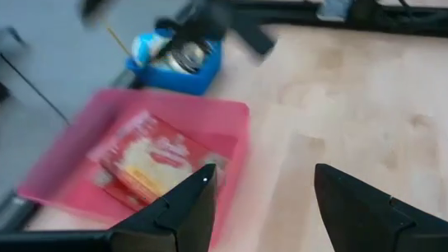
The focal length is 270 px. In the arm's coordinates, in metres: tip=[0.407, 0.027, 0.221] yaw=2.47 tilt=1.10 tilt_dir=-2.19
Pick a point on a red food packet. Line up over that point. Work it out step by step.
Red food packet: at (152, 161)
Going straight down, the gripper lands: below the image
Offset right in the image ≈ -0.144 m
Offset up in the image ≈ 0.143 m
Image right, in the arm's axes = (cos(yaw), sin(yaw)) = (cos(2.47), sin(2.47)) = (-0.783, 0.622)
Image up, in the arm's axes = (-sin(yaw), cos(yaw)) = (-0.622, -0.783)
Move = offset right · image right + offset up · image up = -0.144 · (-0.783, 0.622) + 0.143 · (-0.622, -0.783) = (0.024, -0.202) m
Target = tip + move = (0.407, 0.027) + (0.024, -0.202) = (0.431, -0.175) m
Length of the move = √(0.024² + (-0.202)²) = 0.203 m
Lined up before the move (within 0.02 m)? 0.203 ≥ 0.02, so no
